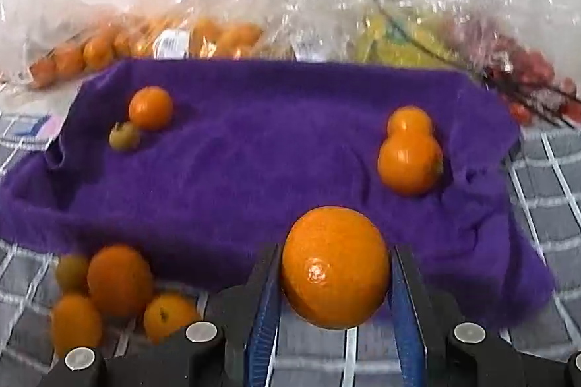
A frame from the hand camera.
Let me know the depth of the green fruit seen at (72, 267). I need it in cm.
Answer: Depth: 20.1 centimeters.
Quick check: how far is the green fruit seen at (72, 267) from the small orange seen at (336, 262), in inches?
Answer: It's about 7.5 inches.
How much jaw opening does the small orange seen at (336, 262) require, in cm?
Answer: Roughly 2.9 centimeters.
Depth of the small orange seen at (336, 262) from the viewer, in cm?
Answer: The depth is 10.3 centimeters.
